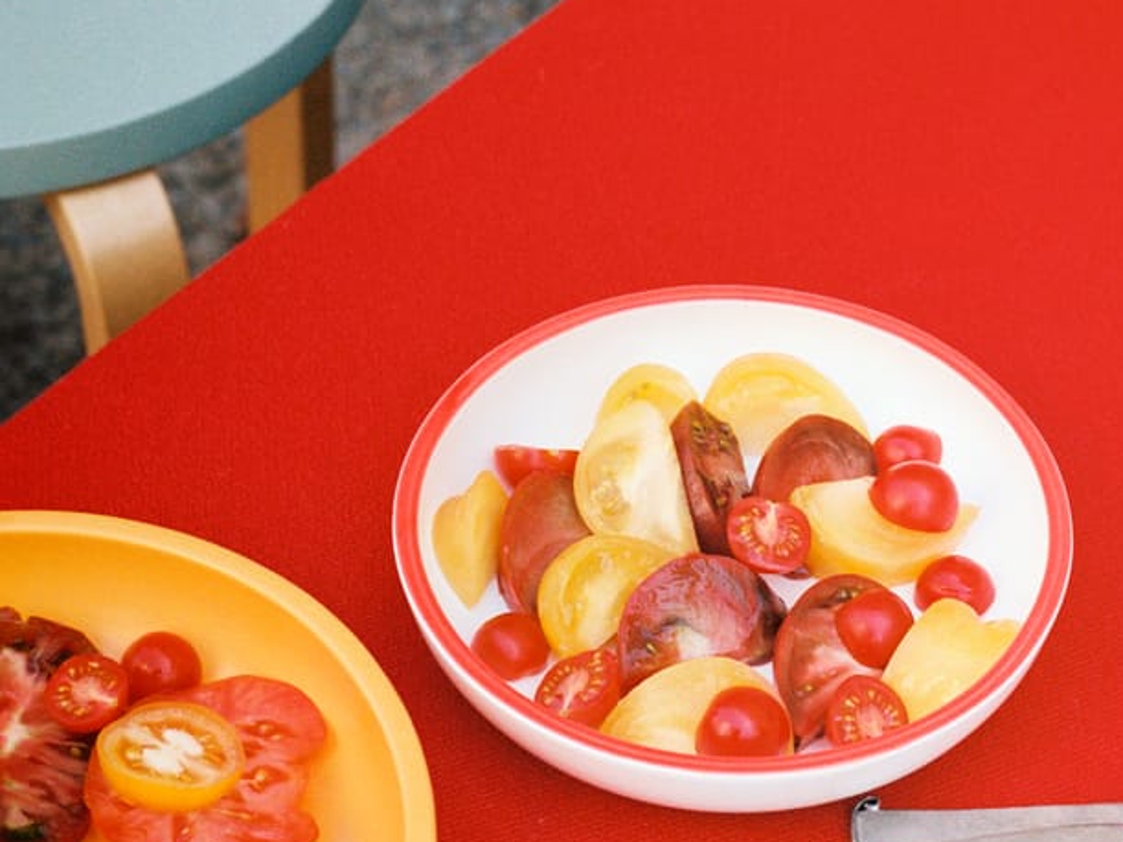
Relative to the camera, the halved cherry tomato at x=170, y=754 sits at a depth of 84.0cm.
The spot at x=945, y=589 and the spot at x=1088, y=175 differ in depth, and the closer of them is the spot at x=945, y=589.
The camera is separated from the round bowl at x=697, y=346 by 99.2cm.
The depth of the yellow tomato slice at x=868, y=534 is 93.2cm.
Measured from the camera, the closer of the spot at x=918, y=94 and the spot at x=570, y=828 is the spot at x=570, y=828.
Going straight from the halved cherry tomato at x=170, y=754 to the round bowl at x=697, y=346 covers 26.8cm.
